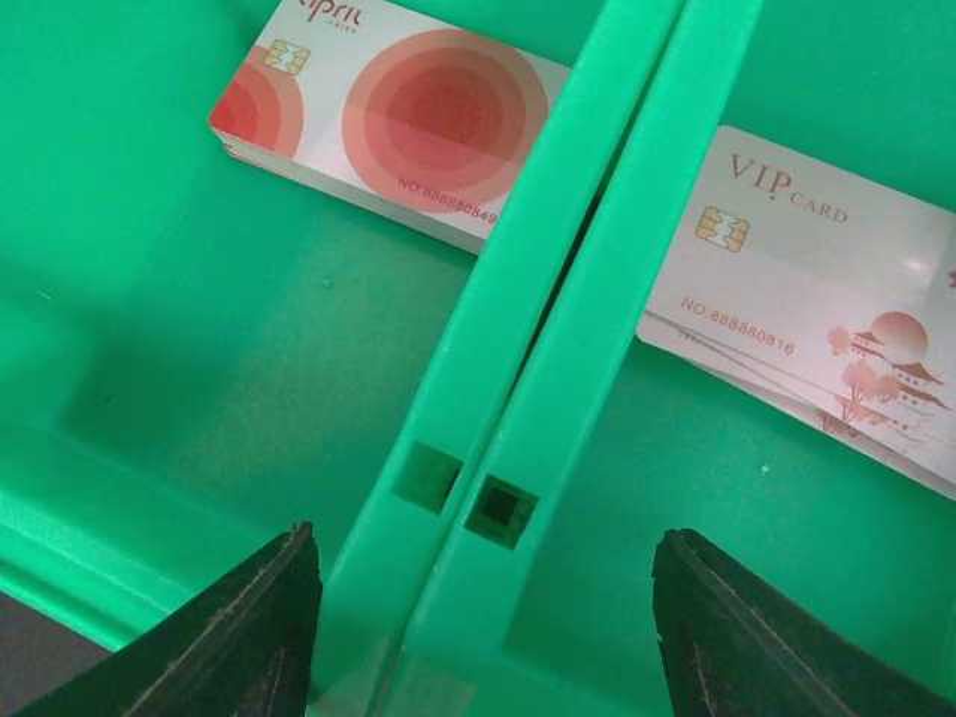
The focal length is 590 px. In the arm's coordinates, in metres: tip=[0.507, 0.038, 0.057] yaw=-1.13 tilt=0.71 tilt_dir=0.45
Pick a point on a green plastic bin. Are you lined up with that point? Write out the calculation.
Green plastic bin: pixel (622, 444)
Going straight down, the gripper lands at: (488, 563)
Offset right in the picture ≈ 0.037 m
Offset up in the picture ≈ 0.028 m
Picture right, in the arm's axes = (cos(yaw), sin(yaw)) = (cos(-1.13), sin(-1.13)) = (0.427, -0.904)
Picture up, in the arm's axes = (-sin(yaw), cos(yaw)) = (0.904, 0.427)
Move = offset right · picture right + offset up · picture up = 0.037 · (0.427, -0.904) + 0.028 · (0.904, 0.427) = (0.041, -0.021) m
Target = tip + move = (0.507, 0.038) + (0.041, -0.021) = (0.548, 0.017) m
Length of the move = √(0.041² + (-0.021)²) = 0.046 m
Lined up (within 0.02 m)? 0.046 ≥ 0.02, so no
